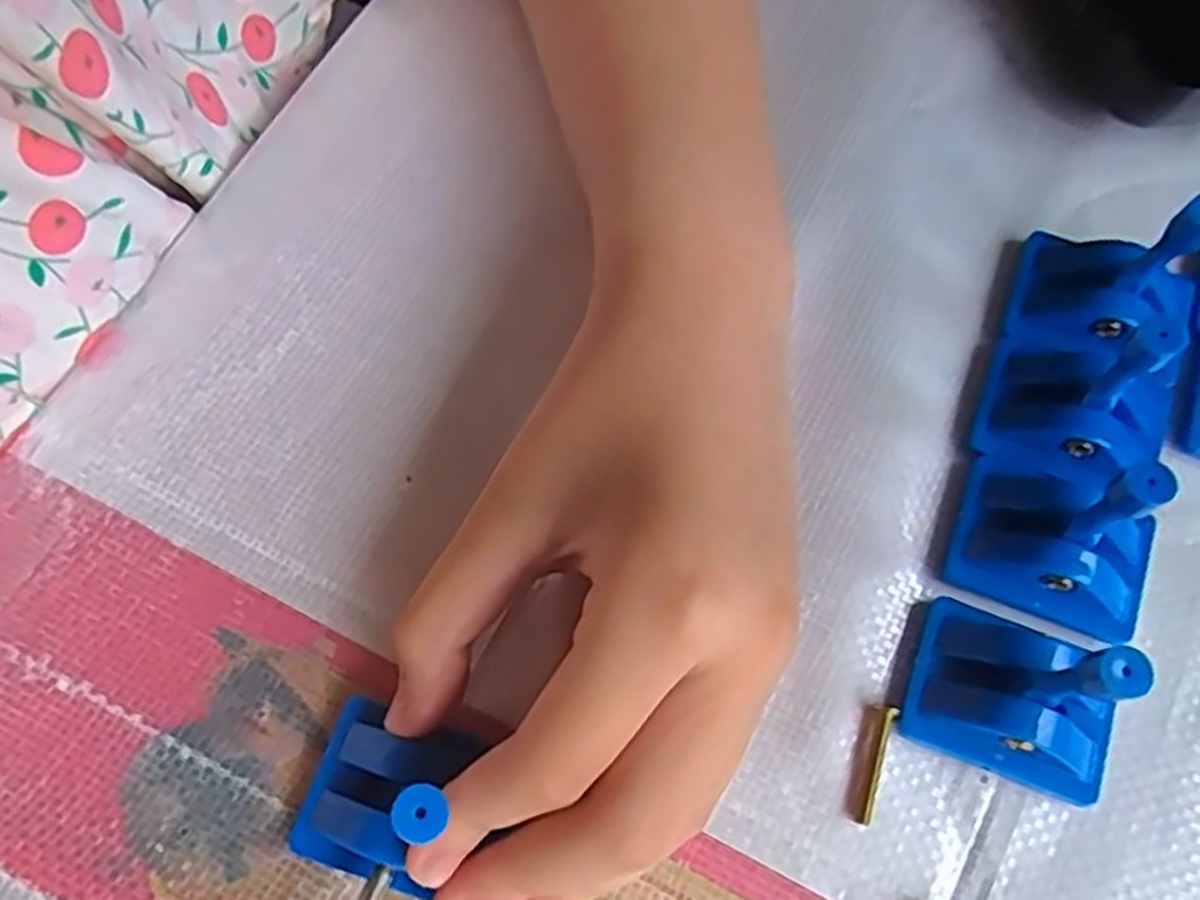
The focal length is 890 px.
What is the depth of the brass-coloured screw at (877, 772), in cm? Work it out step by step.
Edges: (889, 705), (859, 825)
Physical span ≈ 2.7 cm
Apparent span = √((889 - 859)² + (825 - 705)²) = 124 px
Depth = focal length · physical span / apparent span = 890 · 2.7 / 124 = 19.4 cm
